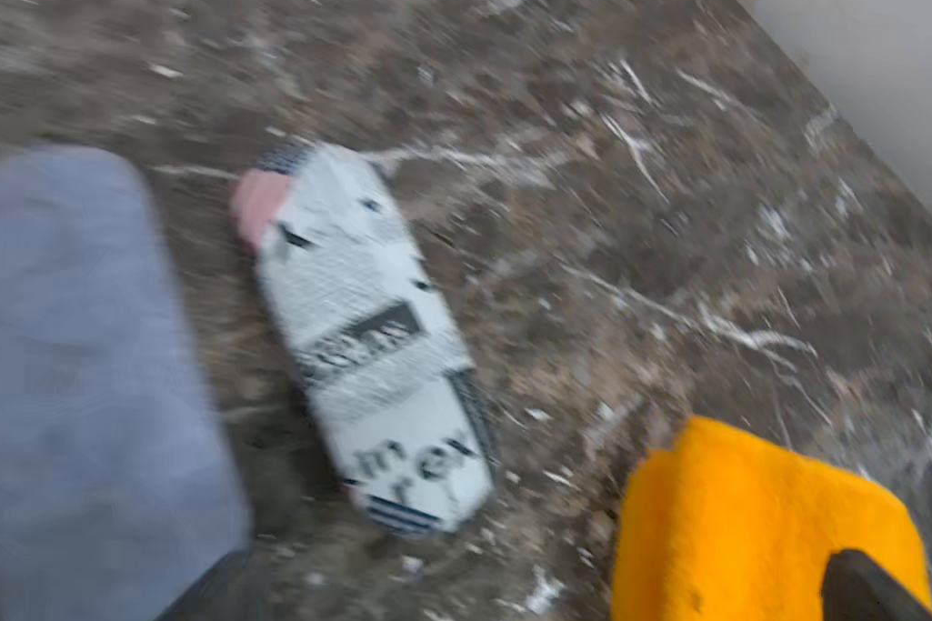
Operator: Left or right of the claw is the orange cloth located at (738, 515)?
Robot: Right.
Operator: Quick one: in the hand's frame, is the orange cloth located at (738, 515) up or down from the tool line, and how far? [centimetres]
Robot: Down by 10.1 centimetres.
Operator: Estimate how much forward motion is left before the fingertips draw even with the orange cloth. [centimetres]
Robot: ~9.8 centimetres.
